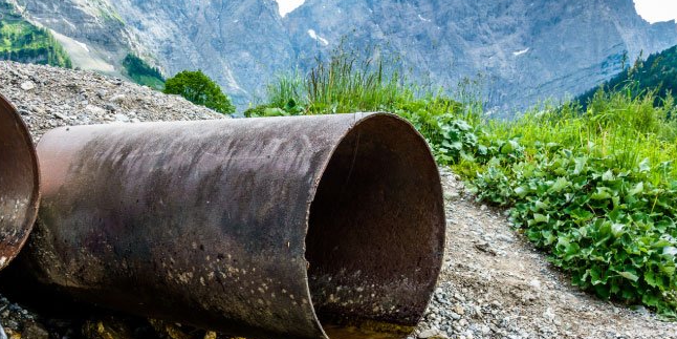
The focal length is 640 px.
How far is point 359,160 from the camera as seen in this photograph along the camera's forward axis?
3410 millimetres

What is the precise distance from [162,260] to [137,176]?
0.48 meters

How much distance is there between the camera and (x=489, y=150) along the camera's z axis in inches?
346

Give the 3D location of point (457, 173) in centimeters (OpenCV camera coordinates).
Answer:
(153, 6, 850)

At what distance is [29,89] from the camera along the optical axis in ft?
21.3

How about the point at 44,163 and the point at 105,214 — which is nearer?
the point at 105,214

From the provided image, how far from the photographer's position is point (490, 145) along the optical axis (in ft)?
29.2

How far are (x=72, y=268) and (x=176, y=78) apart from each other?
70.6ft

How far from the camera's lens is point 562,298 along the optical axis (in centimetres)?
593

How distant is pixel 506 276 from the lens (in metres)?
6.08

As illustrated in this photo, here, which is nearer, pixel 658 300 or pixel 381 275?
pixel 381 275

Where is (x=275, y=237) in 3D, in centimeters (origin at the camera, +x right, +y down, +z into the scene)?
(-25, 26, 243)

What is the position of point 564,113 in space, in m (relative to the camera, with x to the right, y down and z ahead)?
(3.49, -0.85, 10.41)

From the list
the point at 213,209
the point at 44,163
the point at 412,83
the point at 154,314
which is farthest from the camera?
the point at 412,83

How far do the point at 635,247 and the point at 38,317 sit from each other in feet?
16.5

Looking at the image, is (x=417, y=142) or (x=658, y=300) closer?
(x=417, y=142)

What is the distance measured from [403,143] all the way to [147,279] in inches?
54.5

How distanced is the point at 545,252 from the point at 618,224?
870mm

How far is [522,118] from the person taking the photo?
1018 centimetres

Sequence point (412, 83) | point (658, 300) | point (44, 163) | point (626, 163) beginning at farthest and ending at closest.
point (412, 83) → point (626, 163) → point (658, 300) → point (44, 163)

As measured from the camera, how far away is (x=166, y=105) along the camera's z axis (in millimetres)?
7694

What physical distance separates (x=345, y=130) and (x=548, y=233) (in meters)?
4.82

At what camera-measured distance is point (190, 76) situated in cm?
2401
